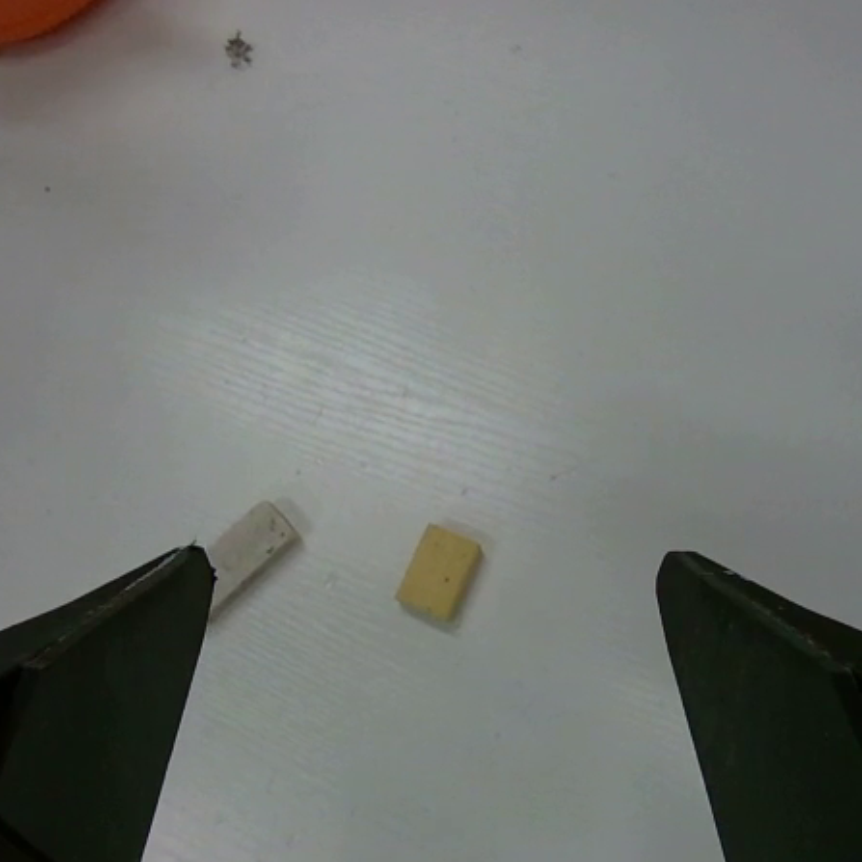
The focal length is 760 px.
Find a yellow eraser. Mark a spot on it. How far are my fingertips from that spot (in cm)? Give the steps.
Where the fingertips would meet: at (429, 566), depth ~ 14.9 cm
Yellow eraser: at (442, 569), depth ~ 28.6 cm
Forward = object depth - fingertip depth = 28.6 - 14.9 = 13.7 cm
Right of the fingertips ~ 0.5 cm
Down from the fingertips ~ 2.1 cm
Total distance = sqrt(forward**2 + right**2 + down**2) = sqrt(13.7**2 + 0.5**2 + 2.1**2) = 13.9 cm
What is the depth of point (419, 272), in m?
0.333
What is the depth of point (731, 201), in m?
0.325
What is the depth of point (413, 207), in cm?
34.3
